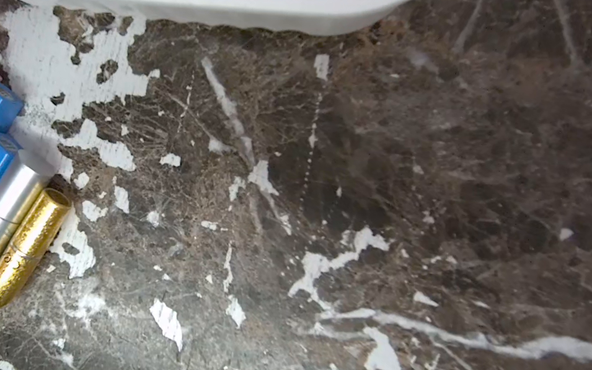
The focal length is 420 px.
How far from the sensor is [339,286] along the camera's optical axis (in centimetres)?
21.5

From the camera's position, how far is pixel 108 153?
212 millimetres

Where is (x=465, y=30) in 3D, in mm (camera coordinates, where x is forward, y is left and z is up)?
(211, -69, 62)

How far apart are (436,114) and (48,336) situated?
9.14 inches

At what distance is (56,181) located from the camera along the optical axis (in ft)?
0.70

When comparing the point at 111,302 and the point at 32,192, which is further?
the point at 111,302

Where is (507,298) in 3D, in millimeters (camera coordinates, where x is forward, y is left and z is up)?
(215, -88, -47)

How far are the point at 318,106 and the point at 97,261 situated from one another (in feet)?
0.46

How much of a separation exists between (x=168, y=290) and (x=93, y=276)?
4.5 cm

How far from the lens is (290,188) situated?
0.699 feet

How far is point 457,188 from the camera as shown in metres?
0.21

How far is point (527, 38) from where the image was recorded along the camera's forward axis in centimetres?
21.1

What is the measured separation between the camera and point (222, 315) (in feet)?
0.70

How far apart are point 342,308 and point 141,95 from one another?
0.14m

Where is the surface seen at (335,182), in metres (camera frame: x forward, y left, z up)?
(0.213, -0.016, 0.001)

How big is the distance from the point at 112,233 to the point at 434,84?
172 mm

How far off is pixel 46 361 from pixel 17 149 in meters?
0.12

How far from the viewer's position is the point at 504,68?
21.2cm

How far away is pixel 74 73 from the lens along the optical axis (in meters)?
0.21
